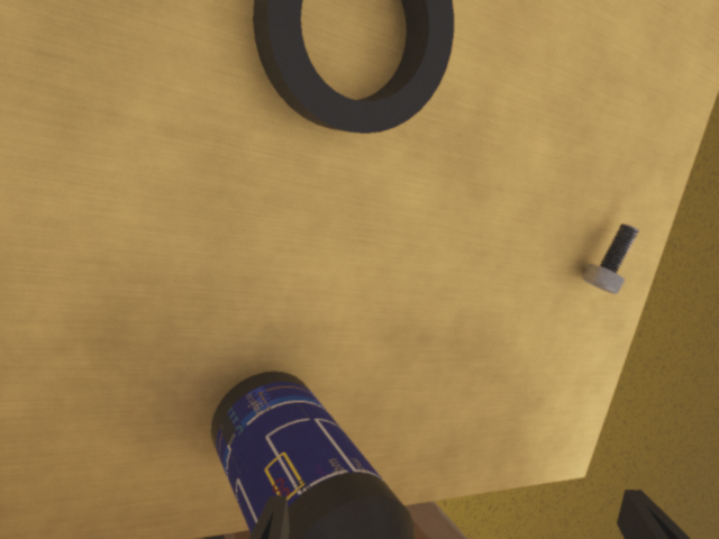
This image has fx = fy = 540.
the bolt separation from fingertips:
39.5 centimeters
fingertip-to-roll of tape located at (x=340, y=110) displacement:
left by 2.4 centimeters, up by 4.1 centimeters and forward by 22.8 centimeters
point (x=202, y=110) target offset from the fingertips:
left by 9.5 centimeters, up by 4.3 centimeters and forward by 21.9 centimeters
